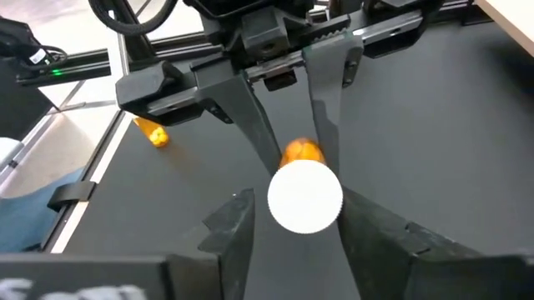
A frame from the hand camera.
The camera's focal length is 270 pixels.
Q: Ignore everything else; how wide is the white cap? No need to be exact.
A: 1 inch
